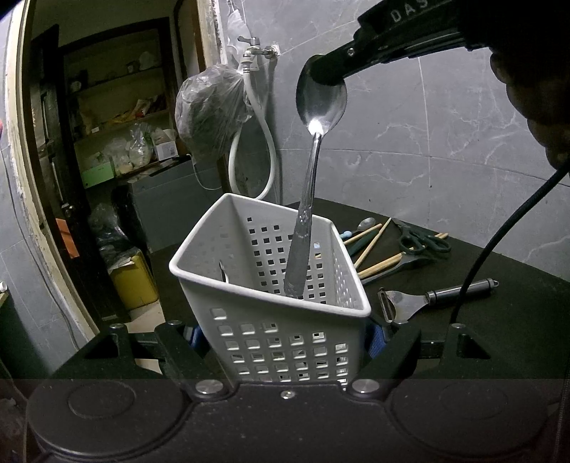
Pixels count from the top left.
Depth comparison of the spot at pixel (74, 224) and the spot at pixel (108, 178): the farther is the spot at pixel (108, 178).
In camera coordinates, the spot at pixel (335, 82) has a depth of 15 cm.
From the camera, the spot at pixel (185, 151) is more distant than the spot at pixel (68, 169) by 66 cm.
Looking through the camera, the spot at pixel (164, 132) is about 173 cm away.
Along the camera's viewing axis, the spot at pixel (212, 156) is 78 cm out.
